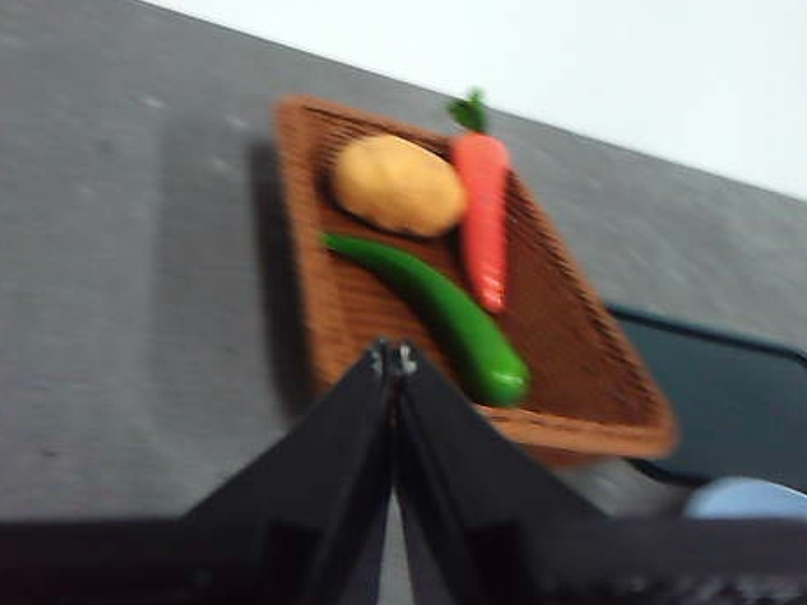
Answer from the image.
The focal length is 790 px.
How far is the pepper beyond where the jaws currently end, along the gripper axis? Answer in mm. -> Roughly 294 mm.
What's the fingertip-to-target distance if the target is the basket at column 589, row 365? Answer in mm. -> approx 344 mm
vertical offset of the plate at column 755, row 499 from the tool axis in the end effector's frame? Answer in mm. -> Go 243 mm down.
How much more must the gripper move forward for its fingers to be level with the plate? Answer in mm. -> 251 mm forward.
fingertips to the fruit, forward component along the tool axis only? Answer in mm. -> It's 370 mm.
